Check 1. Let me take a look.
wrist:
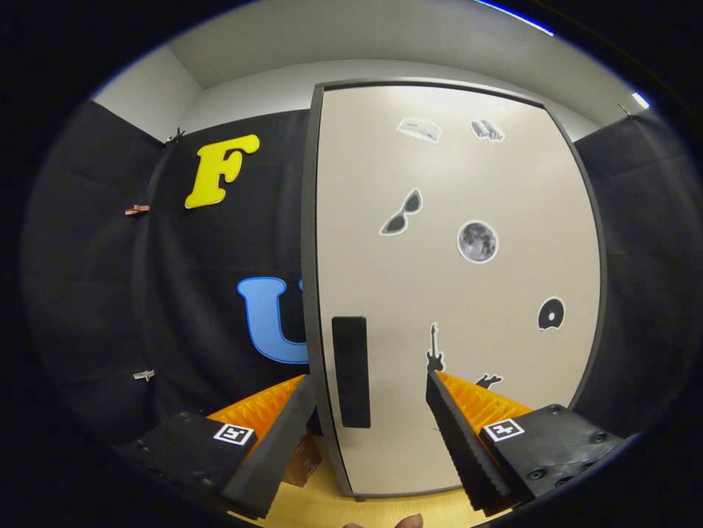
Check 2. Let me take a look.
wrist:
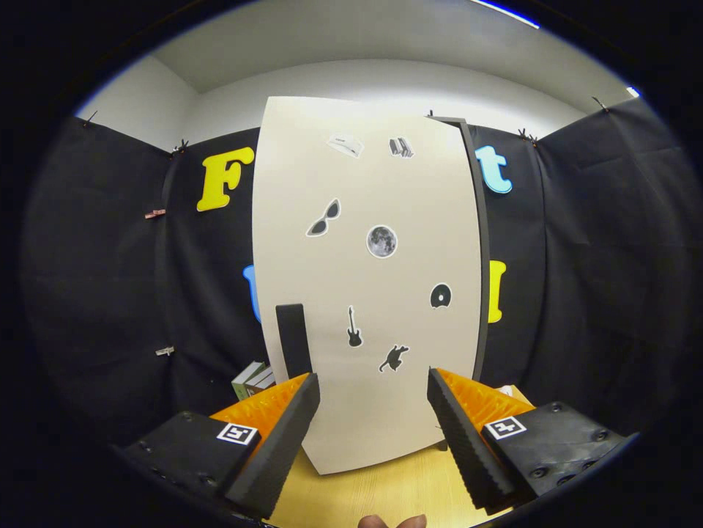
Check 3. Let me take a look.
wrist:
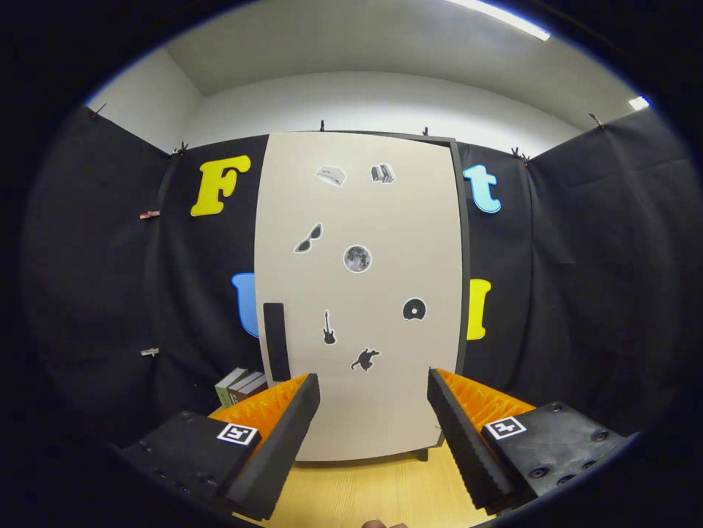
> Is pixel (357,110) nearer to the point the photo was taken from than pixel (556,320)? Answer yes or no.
No
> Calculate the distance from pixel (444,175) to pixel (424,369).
About 39.9 cm
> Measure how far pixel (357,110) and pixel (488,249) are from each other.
About 98.9 cm
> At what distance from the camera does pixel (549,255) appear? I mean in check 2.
About 77.7 cm
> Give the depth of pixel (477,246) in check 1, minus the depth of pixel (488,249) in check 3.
-65.9 cm
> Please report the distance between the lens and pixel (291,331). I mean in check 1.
About 66.8 cm
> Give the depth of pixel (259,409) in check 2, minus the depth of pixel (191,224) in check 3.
-81.8 cm
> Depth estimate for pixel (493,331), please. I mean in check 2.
About 85.4 cm
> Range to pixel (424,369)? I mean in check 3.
About 36.0 cm
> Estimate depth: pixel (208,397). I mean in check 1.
About 59.9 cm
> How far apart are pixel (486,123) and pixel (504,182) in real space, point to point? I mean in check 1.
About 10.8 cm
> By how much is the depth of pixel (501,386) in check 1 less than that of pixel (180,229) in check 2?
68.0 cm
